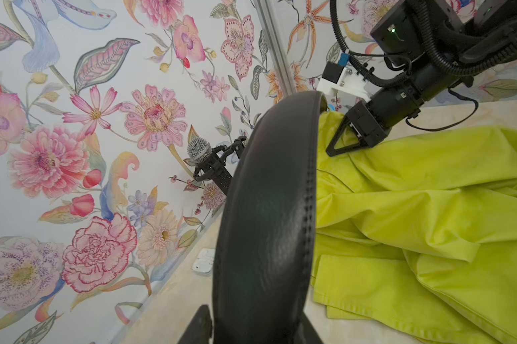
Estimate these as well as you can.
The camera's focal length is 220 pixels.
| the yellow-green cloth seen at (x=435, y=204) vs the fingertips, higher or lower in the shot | higher |
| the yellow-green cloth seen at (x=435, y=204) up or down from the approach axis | down |
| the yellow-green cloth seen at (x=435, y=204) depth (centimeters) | 28.8 |
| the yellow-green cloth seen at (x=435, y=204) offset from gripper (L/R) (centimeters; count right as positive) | 23.9 |
